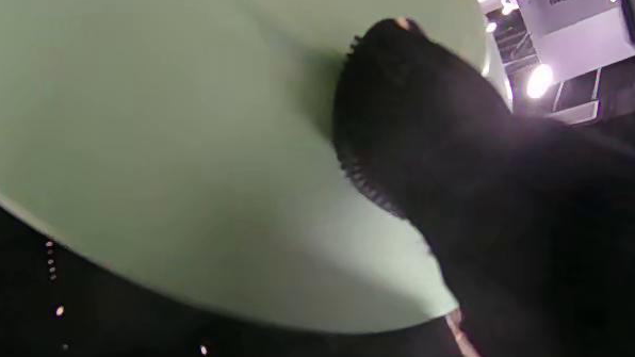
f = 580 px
the surface at 202,199 distance from lens = 3.6 inches
est. distance the surface at 438,82 to the surface at 136,333 = 2.4 inches
sensor-to-surface at 185,338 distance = 3.5 inches
the surface at 438,82 depth estimate = 3.6 inches
